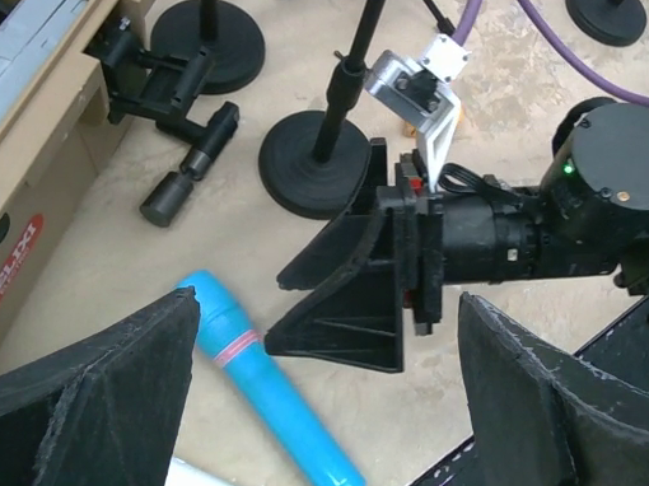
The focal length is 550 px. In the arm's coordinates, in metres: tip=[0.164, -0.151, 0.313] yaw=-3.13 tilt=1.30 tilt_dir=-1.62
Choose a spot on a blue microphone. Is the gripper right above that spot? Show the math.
Blue microphone: at (276, 402)
Going straight down, the gripper lands at: (262, 412)
Offset right in the image ≈ 0.009 m
Offset up in the image ≈ 0.007 m
Image right, in the arm's axes = (cos(yaw), sin(yaw)) = (cos(-3.13), sin(-3.13)) = (-1.000, -0.012)
Image up, in the arm's axes = (-sin(yaw), cos(yaw)) = (0.012, -1.000)
Move = offset right × image right + offset up × image up = 0.009 × (-1.000, -0.012) + 0.007 × (0.012, -1.000) = (-0.009, -0.007) m
Target = tip + move = (0.164, -0.151) + (-0.009, -0.007) = (0.155, -0.158) m
Distance to move = √((-0.009)² + (-0.007)²) = 0.011 m
Lined up (within 0.02 m)? 0.011 < 0.02, so yes
